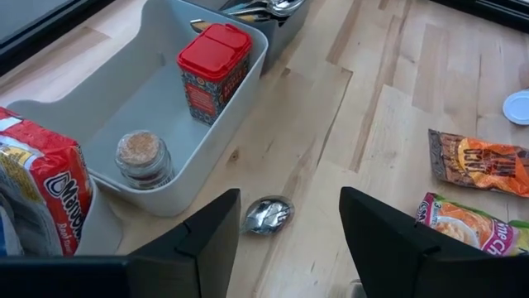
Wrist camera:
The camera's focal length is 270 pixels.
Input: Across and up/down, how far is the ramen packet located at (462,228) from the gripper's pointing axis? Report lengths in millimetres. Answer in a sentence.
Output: The alignment correction needed for the ramen packet located at (462,228) in the tool frame is 160 mm right and 86 mm down.
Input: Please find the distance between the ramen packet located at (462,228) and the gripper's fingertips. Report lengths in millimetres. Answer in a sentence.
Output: The distance from the fingertips to the ramen packet located at (462,228) is 207 mm.
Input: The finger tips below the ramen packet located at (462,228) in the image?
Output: No.
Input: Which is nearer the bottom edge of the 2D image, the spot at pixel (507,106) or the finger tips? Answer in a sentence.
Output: The finger tips are nearer the bottom of the 2D image than the spot at pixel (507,106).
